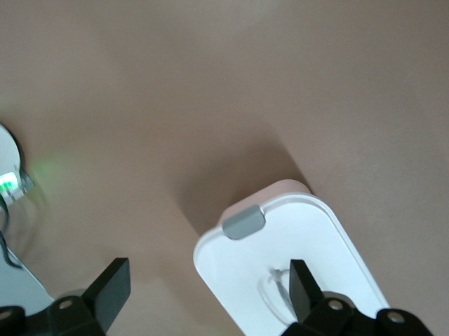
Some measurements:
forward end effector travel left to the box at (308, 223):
0.22 m
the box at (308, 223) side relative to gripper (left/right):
right
